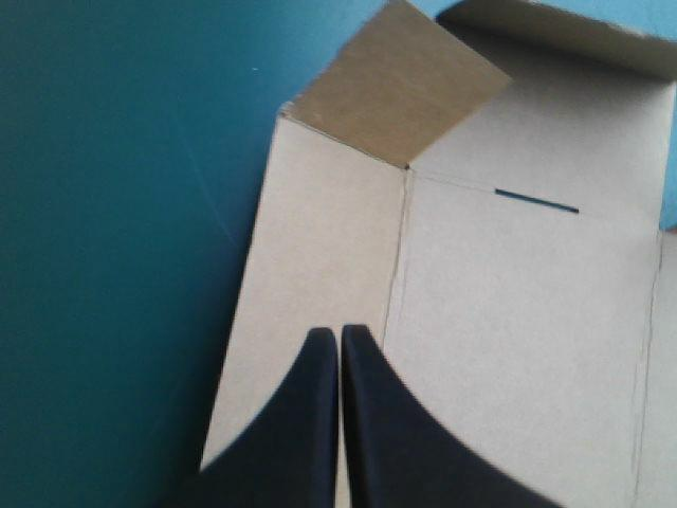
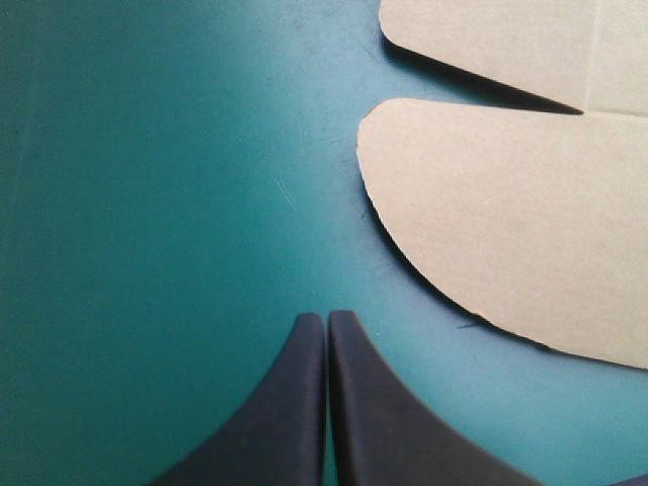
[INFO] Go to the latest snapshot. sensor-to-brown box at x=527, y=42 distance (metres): 0.223
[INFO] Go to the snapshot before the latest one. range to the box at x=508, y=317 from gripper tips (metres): 0.234
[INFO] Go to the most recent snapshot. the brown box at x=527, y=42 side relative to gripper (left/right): right
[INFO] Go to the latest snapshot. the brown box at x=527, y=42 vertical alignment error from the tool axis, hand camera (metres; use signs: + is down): -0.066
